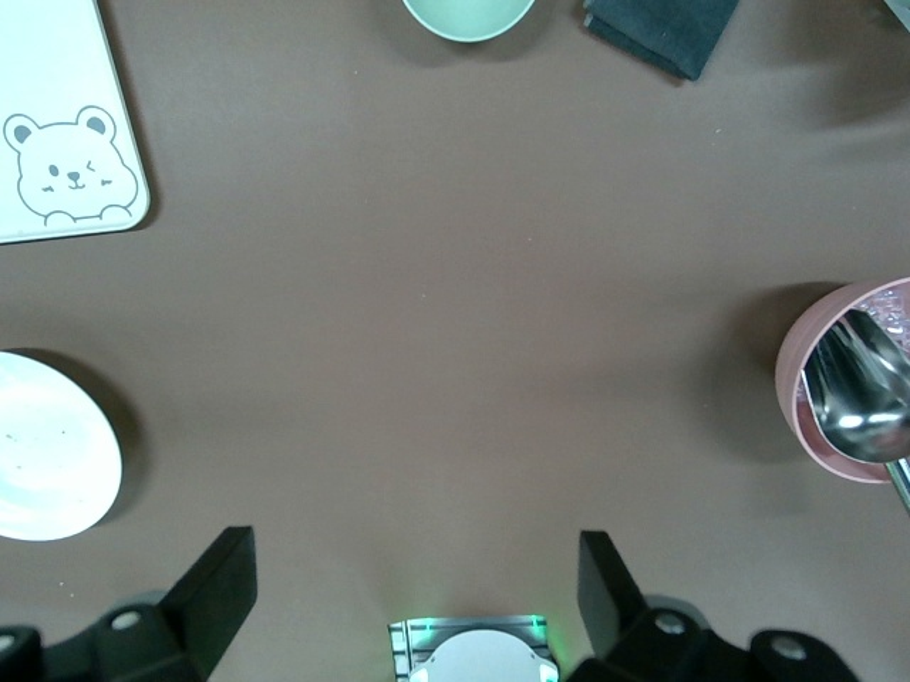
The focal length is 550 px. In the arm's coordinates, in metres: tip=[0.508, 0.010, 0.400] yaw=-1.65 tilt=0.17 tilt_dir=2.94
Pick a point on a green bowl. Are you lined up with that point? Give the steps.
Green bowl: at (462, 24)
Going straight down, the gripper lands at: (451, 290)
Offset right in the image ≈ 0.014 m
Offset up in the image ≈ 0.230 m
Image right, in the arm's axes = (cos(yaw), sin(yaw)) = (cos(-1.65), sin(-1.65)) = (-0.079, -0.997)
Image up, in the arm's axes = (-sin(yaw), cos(yaw)) = (0.997, -0.079)
Move = offset right × image right + offset up × image up = 0.014 × (-0.079, -0.997) + 0.230 × (0.997, -0.079) = (0.228, -0.032) m
New position = tip + move = (0.508, 0.010) + (0.228, -0.032) = (0.736, -0.022) m
Distance to move = √(0.228² + (-0.032)²) = 0.230 m
Lined up (within 0.02 m)? 0.230 ≥ 0.02, so no
